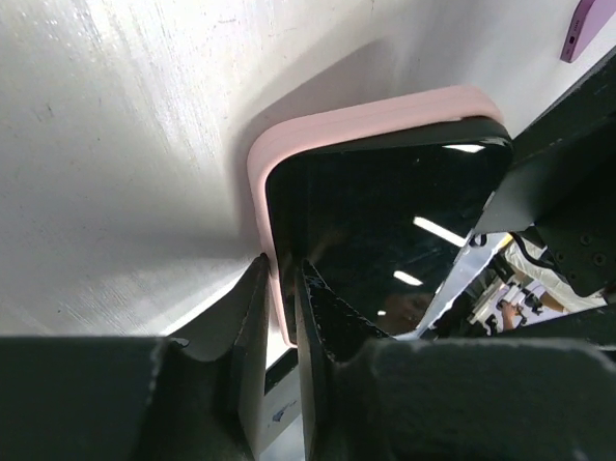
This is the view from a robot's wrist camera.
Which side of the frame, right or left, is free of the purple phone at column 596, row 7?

left

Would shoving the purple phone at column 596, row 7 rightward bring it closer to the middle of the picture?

no

